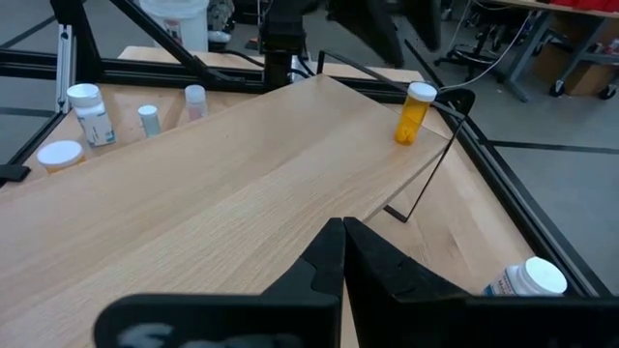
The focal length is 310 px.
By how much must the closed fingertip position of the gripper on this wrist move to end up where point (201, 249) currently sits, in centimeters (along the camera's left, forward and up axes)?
(8.5, 10.2, -3.2)

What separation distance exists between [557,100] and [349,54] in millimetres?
1988

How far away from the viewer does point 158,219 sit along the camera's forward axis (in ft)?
0.737

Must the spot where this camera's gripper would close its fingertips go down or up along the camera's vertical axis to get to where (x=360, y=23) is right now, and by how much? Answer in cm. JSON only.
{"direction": "up", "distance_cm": 15.2}

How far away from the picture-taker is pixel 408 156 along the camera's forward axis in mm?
319

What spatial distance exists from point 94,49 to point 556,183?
243.2 cm

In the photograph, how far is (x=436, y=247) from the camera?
0.421 meters

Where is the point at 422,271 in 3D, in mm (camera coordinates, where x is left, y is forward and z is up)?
(-24, 66, -20)

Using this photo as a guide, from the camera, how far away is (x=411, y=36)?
3.605 metres

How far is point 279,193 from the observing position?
10.19 inches

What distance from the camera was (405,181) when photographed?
11.45 inches

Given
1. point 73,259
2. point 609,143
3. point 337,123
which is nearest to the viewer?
point 73,259

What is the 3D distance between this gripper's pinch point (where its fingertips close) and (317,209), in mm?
143

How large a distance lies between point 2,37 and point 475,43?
419.7 cm

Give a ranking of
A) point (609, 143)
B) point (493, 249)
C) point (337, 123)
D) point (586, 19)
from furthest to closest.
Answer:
point (586, 19)
point (609, 143)
point (493, 249)
point (337, 123)

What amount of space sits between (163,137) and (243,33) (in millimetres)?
3096

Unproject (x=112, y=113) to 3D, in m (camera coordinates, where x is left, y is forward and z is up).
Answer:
(0.351, 0.548, 0.110)

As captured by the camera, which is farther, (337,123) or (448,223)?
(448,223)

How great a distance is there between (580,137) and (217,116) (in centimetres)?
306.6

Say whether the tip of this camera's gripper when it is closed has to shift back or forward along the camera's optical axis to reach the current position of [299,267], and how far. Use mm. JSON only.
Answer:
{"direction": "back", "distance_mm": 41}

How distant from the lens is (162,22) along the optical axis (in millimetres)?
2068

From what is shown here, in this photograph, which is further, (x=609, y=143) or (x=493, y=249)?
(x=609, y=143)

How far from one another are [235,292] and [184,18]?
231.0cm

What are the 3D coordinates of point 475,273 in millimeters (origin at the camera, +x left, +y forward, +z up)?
(-212, 399, -125)

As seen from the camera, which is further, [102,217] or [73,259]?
[102,217]

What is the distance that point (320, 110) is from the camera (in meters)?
0.362

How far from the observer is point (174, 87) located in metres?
0.632
